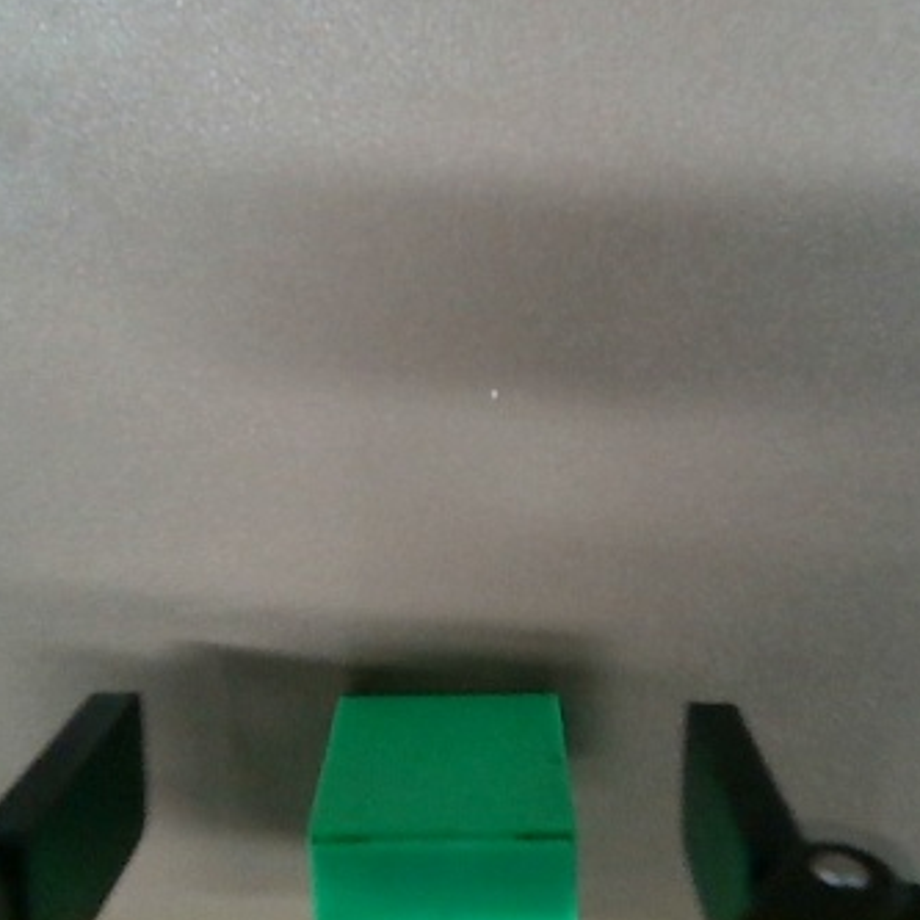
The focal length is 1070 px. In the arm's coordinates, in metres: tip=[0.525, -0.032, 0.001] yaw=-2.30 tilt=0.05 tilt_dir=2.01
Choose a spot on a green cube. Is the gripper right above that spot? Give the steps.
Green cube: at (446, 821)
Going straight down, the gripper lands at: (413, 781)
Error right in the image ≈ 0.007 m
Error up in the image ≈ 0.013 m (measured in the arm's xy plane; from this camera angle, the point appears below the landing spot)
Image right, in the arm's axes = (cos(yaw), sin(yaw)) = (cos(-2.30), sin(-2.30)) = (-0.666, -0.746)
Image up, in the arm's axes = (-sin(yaw), cos(yaw)) = (0.746, -0.666)
Move = error right * image right + error up * image up = 0.007 * (-0.666, -0.746) + 0.013 * (0.746, -0.666) = (0.005, -0.014) m
New position = tip + move = (0.525, -0.032) + (0.005, -0.014) = (0.530, -0.046) m
Distance to move = sqrt(0.005^2 + (-0.014)^2) = 0.015 m
Lined up (within 0.02 m)? 0.015 < 0.02, so yes
